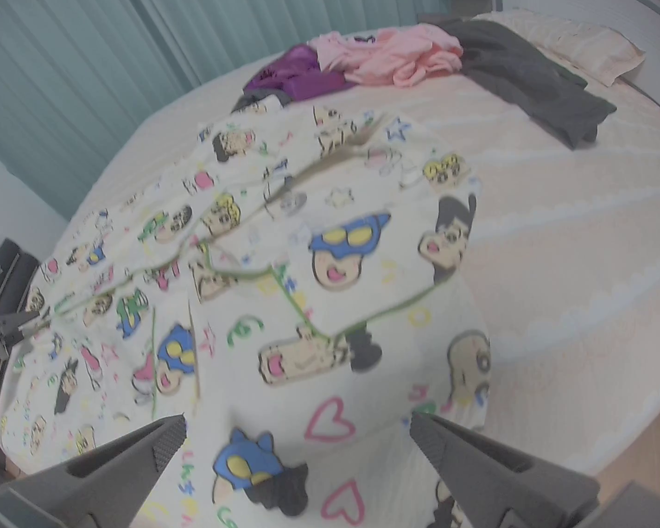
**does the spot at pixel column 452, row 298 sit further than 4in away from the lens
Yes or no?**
Yes

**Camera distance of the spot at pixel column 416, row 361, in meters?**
0.107m

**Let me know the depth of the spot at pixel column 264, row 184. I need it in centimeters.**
22.5cm

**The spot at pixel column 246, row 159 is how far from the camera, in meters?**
0.255m

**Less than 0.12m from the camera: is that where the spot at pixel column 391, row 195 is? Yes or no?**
No

